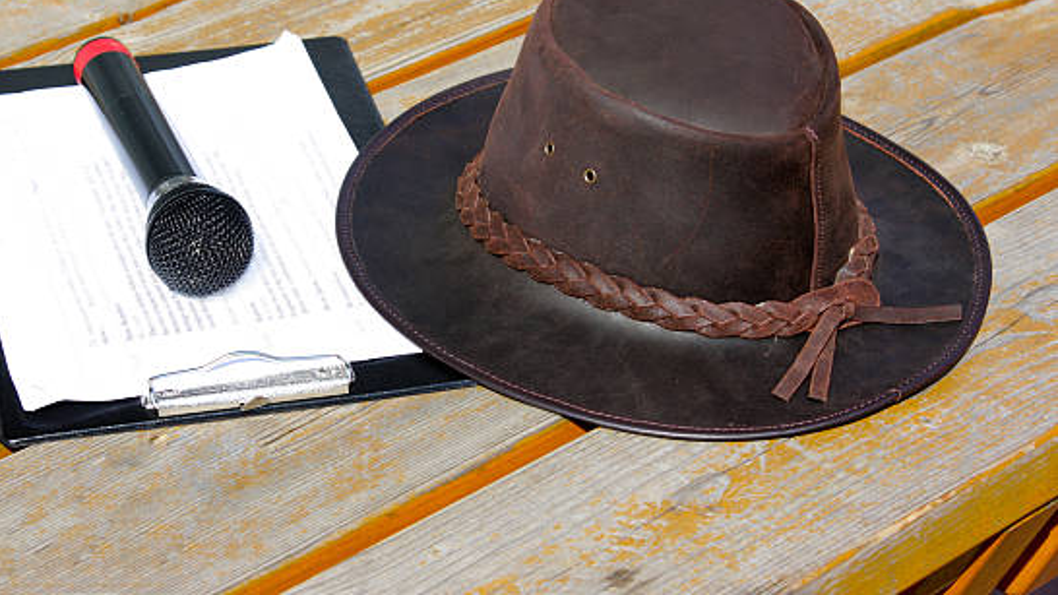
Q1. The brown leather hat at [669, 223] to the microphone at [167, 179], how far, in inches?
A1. 11.6 in

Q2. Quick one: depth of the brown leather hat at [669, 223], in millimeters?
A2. 1092 mm

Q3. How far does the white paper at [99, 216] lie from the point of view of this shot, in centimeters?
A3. 123.1 cm

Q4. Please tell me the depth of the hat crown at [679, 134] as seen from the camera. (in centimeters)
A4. 106.5 cm

